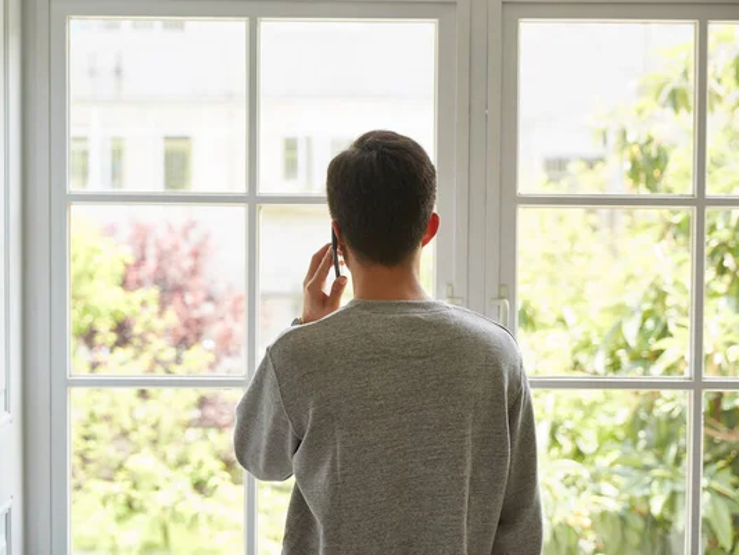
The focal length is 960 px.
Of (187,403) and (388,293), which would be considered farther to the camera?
(187,403)

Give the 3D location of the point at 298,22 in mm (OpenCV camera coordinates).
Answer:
(-151, -542, 2037)

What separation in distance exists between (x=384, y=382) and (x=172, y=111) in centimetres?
104

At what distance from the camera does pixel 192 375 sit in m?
2.05

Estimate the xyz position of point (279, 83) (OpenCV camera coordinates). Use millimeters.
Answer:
(-192, -413, 2039)

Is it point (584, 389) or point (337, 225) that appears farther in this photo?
point (584, 389)

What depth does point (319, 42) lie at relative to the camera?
2.04 m

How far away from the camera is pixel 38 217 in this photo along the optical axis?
201 cm

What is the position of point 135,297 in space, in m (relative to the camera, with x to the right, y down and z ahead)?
(-0.50, 0.04, 2.05)

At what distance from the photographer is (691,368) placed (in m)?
2.08

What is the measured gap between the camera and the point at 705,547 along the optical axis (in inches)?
82.9

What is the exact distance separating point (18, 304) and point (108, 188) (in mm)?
308

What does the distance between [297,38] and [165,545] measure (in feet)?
3.72

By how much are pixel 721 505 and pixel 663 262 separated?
55 centimetres

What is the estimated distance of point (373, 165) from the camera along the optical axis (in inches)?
49.5

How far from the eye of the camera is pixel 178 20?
203 centimetres

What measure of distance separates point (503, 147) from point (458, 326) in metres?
0.87

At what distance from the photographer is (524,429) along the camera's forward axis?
133cm

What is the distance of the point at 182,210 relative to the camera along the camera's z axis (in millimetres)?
2054

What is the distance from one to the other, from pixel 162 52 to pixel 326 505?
1.17 meters

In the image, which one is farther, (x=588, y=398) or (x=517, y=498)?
(x=588, y=398)
